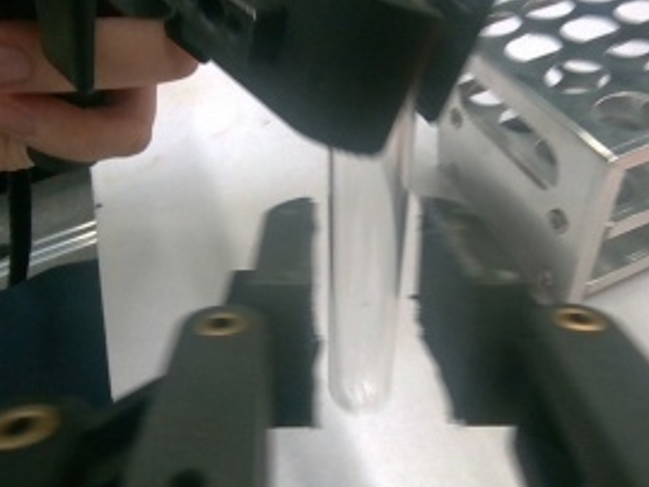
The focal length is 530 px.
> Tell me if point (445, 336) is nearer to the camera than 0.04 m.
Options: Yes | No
No
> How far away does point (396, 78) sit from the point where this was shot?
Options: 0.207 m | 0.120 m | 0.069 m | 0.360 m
0.069 m
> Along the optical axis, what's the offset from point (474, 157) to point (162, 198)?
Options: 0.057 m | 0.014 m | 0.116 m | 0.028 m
0.057 m
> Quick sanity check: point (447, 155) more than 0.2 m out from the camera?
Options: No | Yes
Yes
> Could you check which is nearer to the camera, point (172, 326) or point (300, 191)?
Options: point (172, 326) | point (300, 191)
point (172, 326)
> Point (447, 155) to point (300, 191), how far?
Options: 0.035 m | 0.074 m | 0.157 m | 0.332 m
0.074 m
